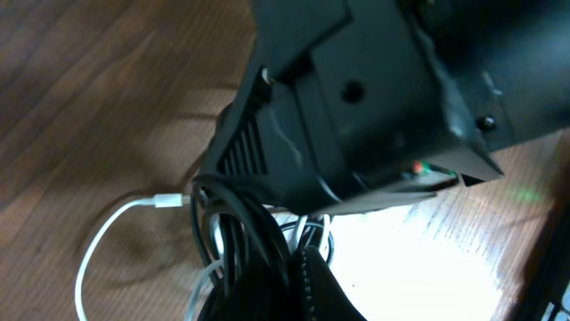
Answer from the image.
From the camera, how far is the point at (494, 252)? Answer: Around 263 millimeters
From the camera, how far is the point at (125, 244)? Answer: Around 195 millimeters
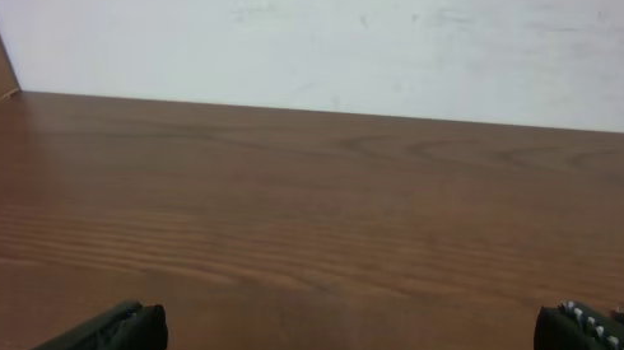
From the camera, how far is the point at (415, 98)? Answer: Around 564 millimeters
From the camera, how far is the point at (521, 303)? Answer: Around 302 millimeters
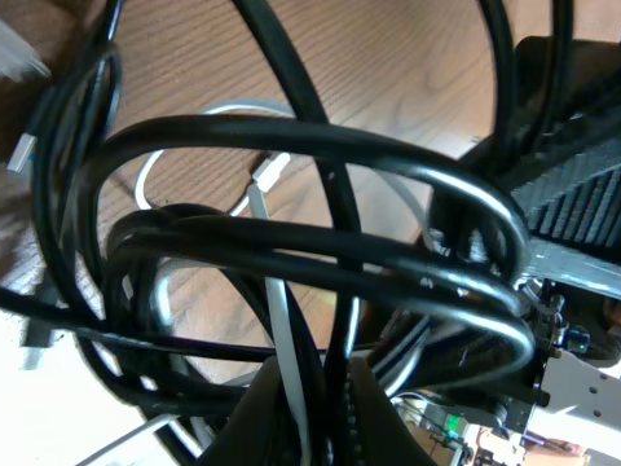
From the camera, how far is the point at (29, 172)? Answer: Around 141 millimeters
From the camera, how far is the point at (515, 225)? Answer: Around 81 millimeters
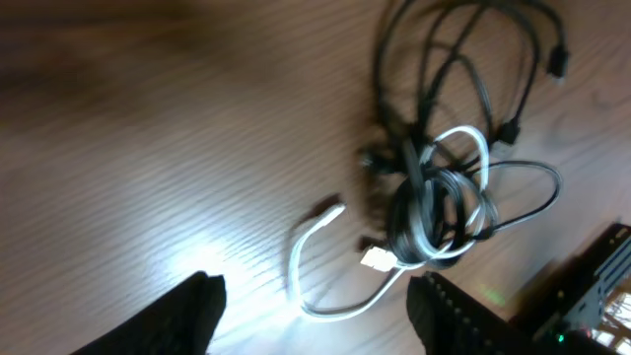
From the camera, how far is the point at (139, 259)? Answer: Around 168 millimeters
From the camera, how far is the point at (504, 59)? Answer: Around 263 millimeters
